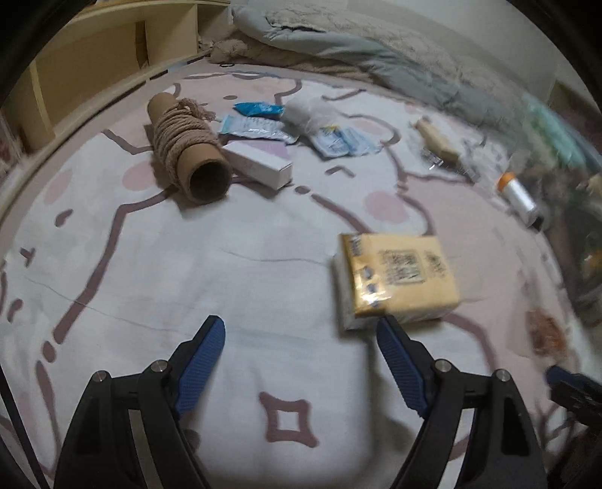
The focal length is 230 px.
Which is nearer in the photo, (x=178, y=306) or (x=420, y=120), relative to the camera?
(x=178, y=306)

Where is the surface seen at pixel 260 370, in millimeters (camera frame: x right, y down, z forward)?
(-19, 54, 102)

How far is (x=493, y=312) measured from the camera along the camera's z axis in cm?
13.5

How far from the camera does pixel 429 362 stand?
7.2 centimetres

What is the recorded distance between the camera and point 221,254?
5.55 inches

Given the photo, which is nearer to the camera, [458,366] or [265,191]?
[458,366]

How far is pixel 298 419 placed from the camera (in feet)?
0.291

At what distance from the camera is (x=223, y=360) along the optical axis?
3.99 inches

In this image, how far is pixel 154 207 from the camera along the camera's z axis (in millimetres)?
153

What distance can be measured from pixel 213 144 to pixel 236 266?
99 mm

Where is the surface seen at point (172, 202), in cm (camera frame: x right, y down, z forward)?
(-10.1, -4.5, 16.1)

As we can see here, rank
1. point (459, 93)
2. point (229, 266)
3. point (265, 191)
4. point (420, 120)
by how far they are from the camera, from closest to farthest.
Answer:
point (229, 266)
point (265, 191)
point (420, 120)
point (459, 93)

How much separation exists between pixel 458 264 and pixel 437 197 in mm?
91

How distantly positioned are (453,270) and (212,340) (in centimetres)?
17.5

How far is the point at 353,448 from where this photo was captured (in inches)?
3.20

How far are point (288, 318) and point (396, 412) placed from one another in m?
0.080

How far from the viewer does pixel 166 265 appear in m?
0.127

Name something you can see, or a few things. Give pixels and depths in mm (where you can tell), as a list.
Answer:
- white box [260,164]: 170 mm
- wooden block [437,137]: 267 mm
- grey duvet [376,56]
- yellow tissue pack [399,280]: 119 mm
- orange cap [505,181]
